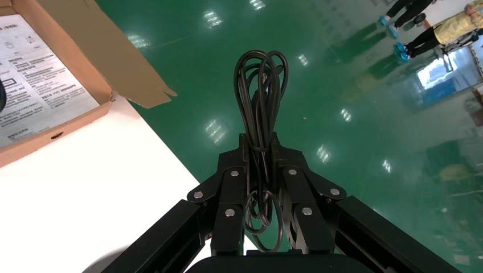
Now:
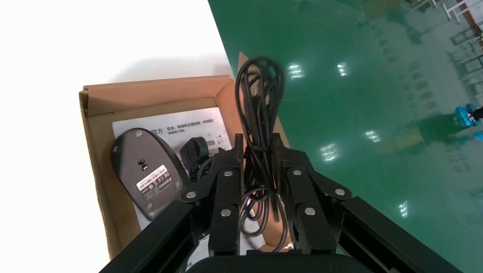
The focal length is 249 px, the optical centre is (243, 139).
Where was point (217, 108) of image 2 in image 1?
[19, 15]
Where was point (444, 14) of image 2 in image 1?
out of view
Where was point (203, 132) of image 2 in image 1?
[11, 37]
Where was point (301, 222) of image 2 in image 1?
on the gripper
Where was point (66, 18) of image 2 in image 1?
out of view
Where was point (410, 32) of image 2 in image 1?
out of view
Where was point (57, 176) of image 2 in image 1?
out of view
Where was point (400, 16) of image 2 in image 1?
out of view
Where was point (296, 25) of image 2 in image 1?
out of view
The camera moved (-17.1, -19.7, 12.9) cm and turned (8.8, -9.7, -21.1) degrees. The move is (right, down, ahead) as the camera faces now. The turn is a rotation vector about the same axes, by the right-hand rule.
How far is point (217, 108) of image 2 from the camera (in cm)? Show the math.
Same point in image 1: (19, 15)
Lens distortion: small
Corrected for the turn = (19, 15) rotated by (-8.8, 9.7, 21.1) degrees = (138, 17)
Parallax in y = 17 − 108 = -91 px
Pixels from centre = 17 − 139 = -122 px
Depth = (focal length × move down − pixels from centre × move ahead) ÷ parallax = (249 × (-19.7) − (-122) × 12.9) ÷ (-91) = (-4905.3 − (-1573.8)) ÷ (-91) = -3331.5 ÷ (-91) = 36.6 cm
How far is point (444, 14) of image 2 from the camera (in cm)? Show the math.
Same point in image 1: out of view, so can't triangulate
Depth by eye ≈ 363.0 cm
